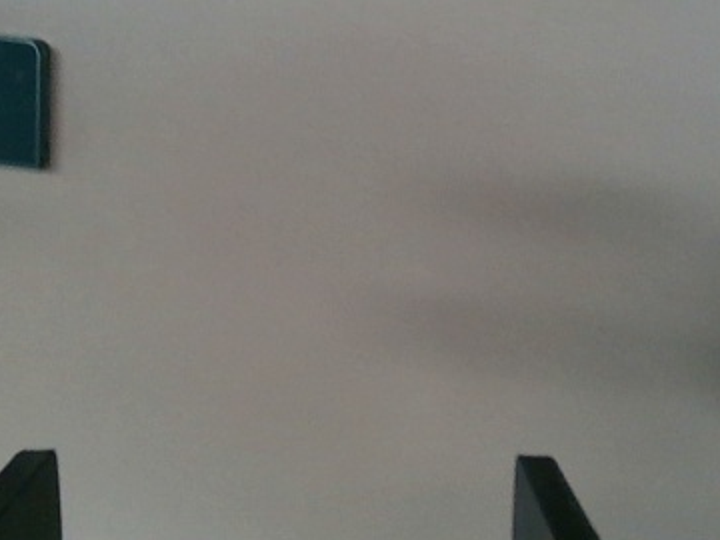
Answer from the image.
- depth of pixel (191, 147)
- 492 mm, roughly.
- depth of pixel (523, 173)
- 487 mm, roughly.
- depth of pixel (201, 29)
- 467 mm, roughly.
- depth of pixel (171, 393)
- 554 mm, roughly.
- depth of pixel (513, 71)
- 466 mm, roughly.
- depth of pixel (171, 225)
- 511 mm, roughly.
